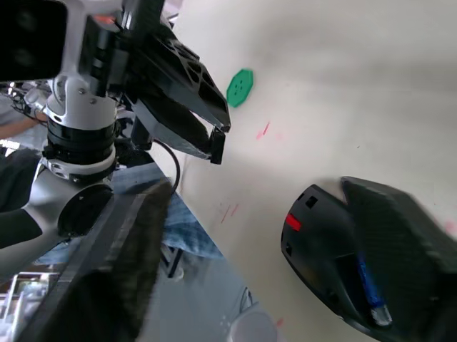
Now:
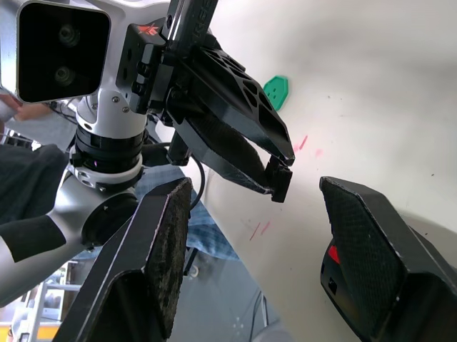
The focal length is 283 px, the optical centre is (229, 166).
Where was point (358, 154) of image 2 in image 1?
[312, 133]
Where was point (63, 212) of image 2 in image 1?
[38, 205]
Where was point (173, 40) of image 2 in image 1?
[127, 28]
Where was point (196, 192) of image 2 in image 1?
[172, 185]
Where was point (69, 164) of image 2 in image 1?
[42, 157]
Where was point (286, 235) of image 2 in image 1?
[253, 214]
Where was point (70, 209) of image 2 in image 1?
[45, 201]
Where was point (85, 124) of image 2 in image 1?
[55, 116]
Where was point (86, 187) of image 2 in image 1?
[60, 179]
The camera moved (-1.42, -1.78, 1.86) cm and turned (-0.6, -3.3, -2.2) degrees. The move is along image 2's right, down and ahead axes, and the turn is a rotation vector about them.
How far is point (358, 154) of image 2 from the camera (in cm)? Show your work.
Same point in image 1: (312, 133)
Lens distortion: small
Without the rotation = (312, 133) rotated by (0.6, 3.3, 2.2) degrees = (331, 133)
Parallax in x = 331 - 358 = -27 px
Pixels from centre = 331 - 229 = 102 px
Depth = (focal length × move right - pixels from centre × move ahead) / parallax = (283 × (-1.42) - 102 × 1.86) / (-27) = (-401.86 - 189.72) / (-27) = -591.58 / (-27) = 21.9 cm
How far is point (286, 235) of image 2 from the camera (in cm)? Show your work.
Same point in image 1: (253, 214)
Lens distortion: small
Without the rotation = (253, 214) rotated by (0.6, 3.3, 2.2) degrees = (268, 212)
Parallax in y = 212 - 235 = -23 px
Pixels from centre = 212 - 166 = 46 px
Depth = (focal length × move down - pixels from centre × move ahead) / parallax = (283 × (-1.78) - 46 × 1.86) / (-23) = (-503.74 - 85.56) / (-23) = -589.3 / (-23) = 25.6 cm
